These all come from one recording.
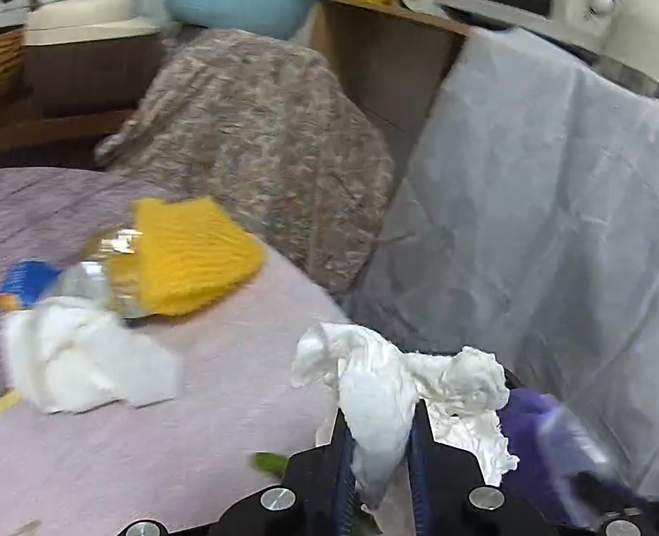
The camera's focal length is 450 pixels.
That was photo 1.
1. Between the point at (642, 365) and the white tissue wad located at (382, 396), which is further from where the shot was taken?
point at (642, 365)
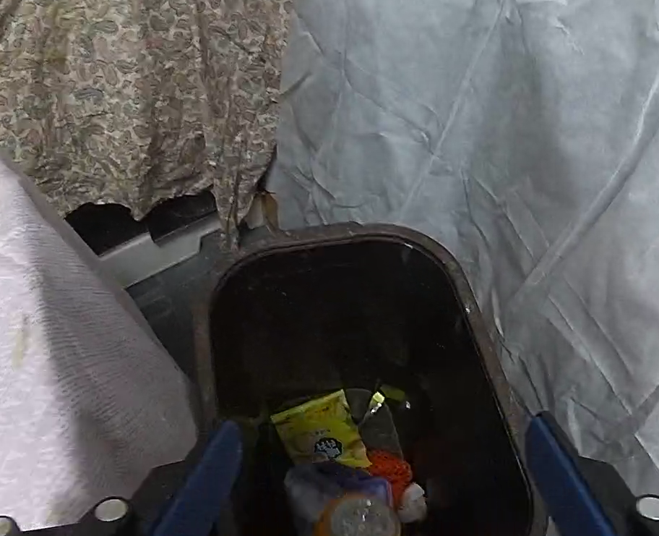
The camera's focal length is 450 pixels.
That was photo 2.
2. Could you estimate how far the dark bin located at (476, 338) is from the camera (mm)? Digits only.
308
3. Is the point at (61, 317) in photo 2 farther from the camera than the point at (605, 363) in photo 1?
No
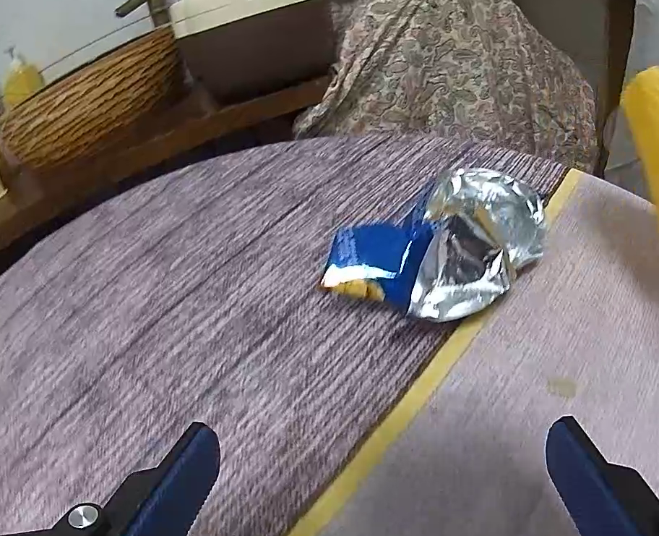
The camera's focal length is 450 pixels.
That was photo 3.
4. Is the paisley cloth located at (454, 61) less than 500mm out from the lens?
No
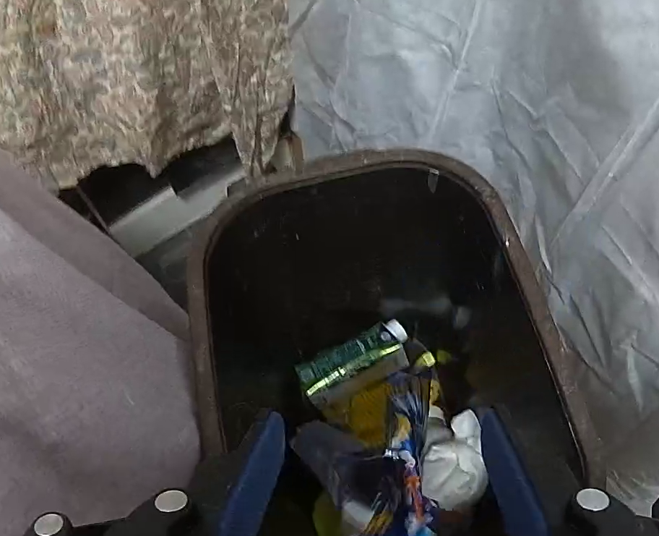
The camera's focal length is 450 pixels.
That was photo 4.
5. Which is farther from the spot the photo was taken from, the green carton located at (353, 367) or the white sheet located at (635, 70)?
green carton
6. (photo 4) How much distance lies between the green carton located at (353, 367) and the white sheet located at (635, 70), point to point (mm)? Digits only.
401
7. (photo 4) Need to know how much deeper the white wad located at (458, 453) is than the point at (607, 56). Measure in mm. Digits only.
167
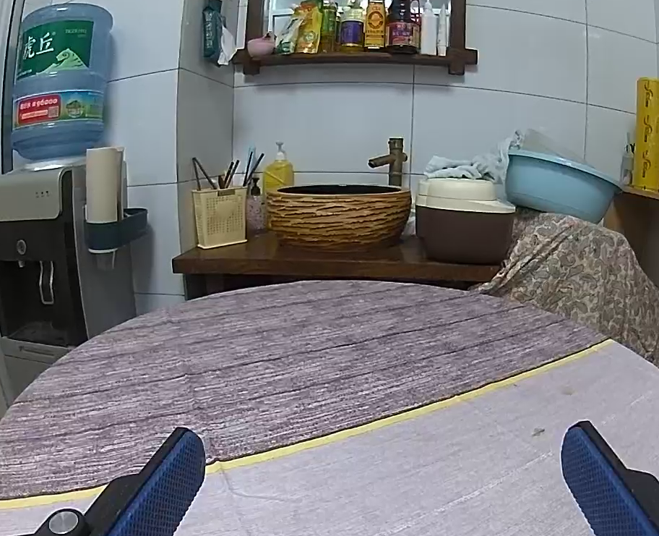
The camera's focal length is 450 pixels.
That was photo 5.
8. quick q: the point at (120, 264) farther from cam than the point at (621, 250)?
Yes
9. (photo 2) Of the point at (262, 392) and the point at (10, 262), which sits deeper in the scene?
point at (262, 392)
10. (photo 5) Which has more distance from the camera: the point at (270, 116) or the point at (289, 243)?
point at (270, 116)
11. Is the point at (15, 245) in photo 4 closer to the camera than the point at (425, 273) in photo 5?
Yes
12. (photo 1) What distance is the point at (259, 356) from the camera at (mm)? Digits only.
274
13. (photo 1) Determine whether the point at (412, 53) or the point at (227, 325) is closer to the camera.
point at (227, 325)
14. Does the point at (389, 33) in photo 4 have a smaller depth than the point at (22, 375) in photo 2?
No
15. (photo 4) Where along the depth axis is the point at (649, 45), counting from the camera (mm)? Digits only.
174
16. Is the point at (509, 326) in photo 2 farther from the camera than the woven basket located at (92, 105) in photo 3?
No
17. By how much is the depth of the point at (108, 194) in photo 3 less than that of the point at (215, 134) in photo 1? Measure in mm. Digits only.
107
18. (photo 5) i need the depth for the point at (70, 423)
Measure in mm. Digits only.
367
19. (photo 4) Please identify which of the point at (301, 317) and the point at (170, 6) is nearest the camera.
point at (301, 317)
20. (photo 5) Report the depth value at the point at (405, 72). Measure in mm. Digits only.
1308
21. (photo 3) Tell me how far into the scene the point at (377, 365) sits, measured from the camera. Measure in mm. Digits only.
208
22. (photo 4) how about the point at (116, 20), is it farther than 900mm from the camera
No
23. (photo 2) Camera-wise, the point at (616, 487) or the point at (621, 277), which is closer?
point at (616, 487)
